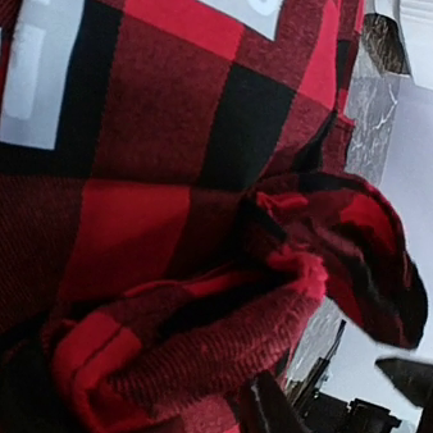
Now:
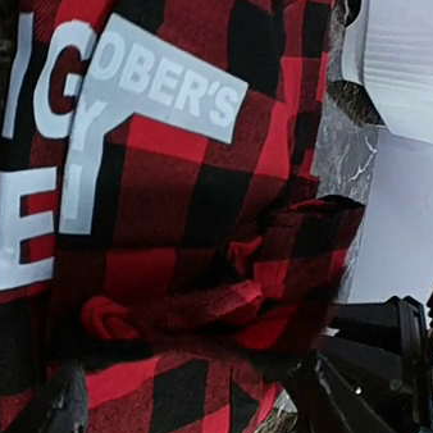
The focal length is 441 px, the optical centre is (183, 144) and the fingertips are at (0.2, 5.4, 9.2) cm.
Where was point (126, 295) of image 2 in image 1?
[110, 260]
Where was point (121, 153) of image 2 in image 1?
[113, 22]
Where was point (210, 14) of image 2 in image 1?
out of view
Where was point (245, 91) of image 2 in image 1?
out of view
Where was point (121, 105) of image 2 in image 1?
out of view
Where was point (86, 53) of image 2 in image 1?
out of view
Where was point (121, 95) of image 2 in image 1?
out of view
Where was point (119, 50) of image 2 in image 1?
out of view
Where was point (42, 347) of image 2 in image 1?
out of view
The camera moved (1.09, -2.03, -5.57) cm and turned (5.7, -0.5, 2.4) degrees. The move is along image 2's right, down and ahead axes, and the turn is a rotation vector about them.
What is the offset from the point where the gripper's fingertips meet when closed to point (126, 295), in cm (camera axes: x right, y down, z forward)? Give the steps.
Same point in image 1: (110, 260)
Lens distortion: too large to triangulate
Depth by eye ~ 15.8 cm
Right of the camera ~ -2.1 cm
Down from the camera ~ 5.7 cm
Offset = (right, down, depth) - fingertips = (-2.1, 5.7, 15.8) - (0.2, 5.4, 9.2) = (-2.3, 0.3, 6.6) cm
Is that point where the fingertips would close? no
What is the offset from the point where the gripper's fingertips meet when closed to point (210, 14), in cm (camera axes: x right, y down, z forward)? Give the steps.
Same point in image 1: out of view, so can't triangulate
Depth by eye ~ 16.8 cm
Right of the camera ~ 1.1 cm
Down from the camera ~ -5.1 cm
Offset = (right, down, depth) - fingertips = (1.1, -5.1, 16.8) - (0.2, 5.4, 9.2) = (0.9, -10.5, 7.6) cm
Is that point where the fingertips would close? no
